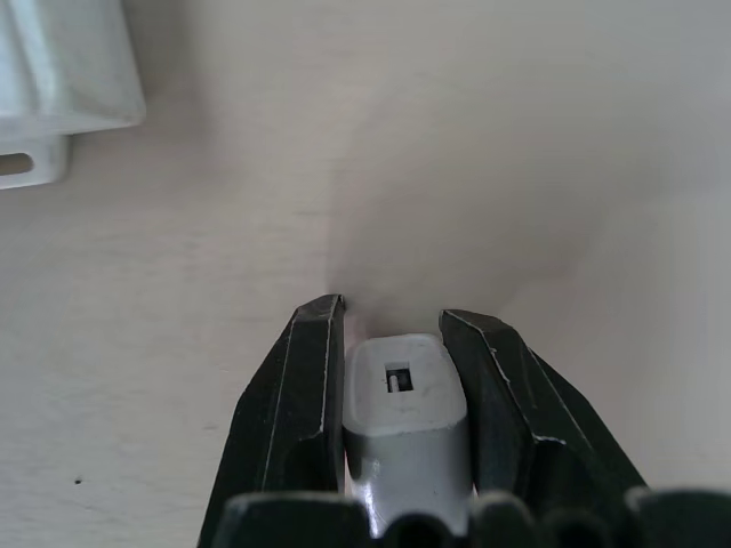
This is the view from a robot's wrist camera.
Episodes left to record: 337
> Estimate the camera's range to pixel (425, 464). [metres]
0.075
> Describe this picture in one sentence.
Two black gripper fingers hold a pale grey and white object with a small dark rectangular slot in its end, above a pale surface with part of a white plastic item at the upper left.
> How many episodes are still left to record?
There are 337 episodes left to record.
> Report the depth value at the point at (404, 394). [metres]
0.081
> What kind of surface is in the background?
A plain, pale off-white surface
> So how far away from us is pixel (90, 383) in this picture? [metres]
0.104
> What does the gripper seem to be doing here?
It seems to be gripping a pale object, perhaps to pick it up or move it.
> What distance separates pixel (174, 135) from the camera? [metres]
0.095
